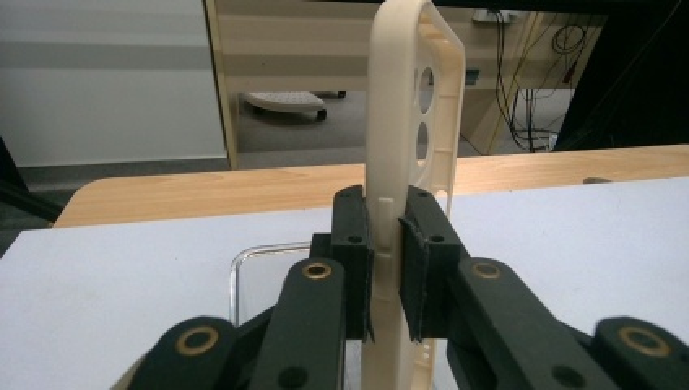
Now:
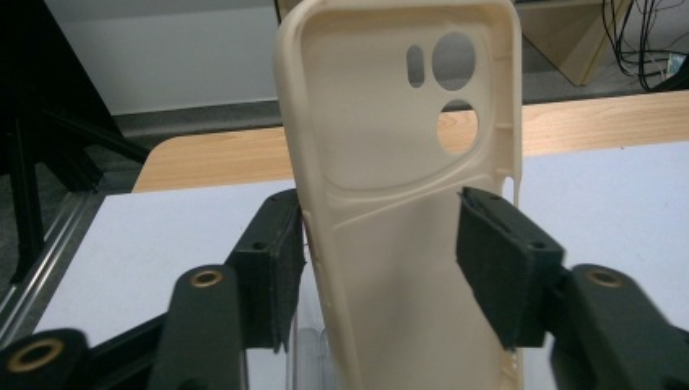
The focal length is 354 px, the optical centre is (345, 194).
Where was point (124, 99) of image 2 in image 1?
[34, 152]
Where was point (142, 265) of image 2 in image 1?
[61, 299]
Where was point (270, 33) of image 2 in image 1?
[206, 94]
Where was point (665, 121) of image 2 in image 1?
[541, 173]
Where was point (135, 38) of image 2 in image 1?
[58, 89]
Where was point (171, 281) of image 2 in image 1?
[95, 313]
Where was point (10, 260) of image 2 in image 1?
out of view
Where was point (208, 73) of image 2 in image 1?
[138, 129]
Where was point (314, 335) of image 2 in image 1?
hidden
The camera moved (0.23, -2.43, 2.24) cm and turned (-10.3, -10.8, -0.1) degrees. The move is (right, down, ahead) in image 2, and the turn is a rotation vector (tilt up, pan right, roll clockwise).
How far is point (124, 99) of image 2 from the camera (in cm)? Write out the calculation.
Same point in image 1: (34, 152)
Lens distortion: small
With the camera's turn undone = (34, 152) rotated by (10.3, 10.8, 0.1) degrees = (128, 95)
Disparity in x = 128 - 124 = 4 px, too small to triangulate
Depth by eye ≈ 131.1 cm
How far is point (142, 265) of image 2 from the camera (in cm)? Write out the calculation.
Same point in image 1: (61, 299)
Lens distortion: small
With the camera's turn undone = (61, 299) rotated by (10.3, 10.8, 0.1) degrees = (164, 224)
Disparity in y = 224 - 265 = -41 px
Pixels from centre = 224 - 194 = 30 px
Depth = (focal length · move down - pixels from centre · move ahead) / disparity = (354 · (-2.43) - 30 · 2.24) / (-41) = (-860.22 - 67.2) / (-41) = -927.42 / (-41) = 22.6 cm
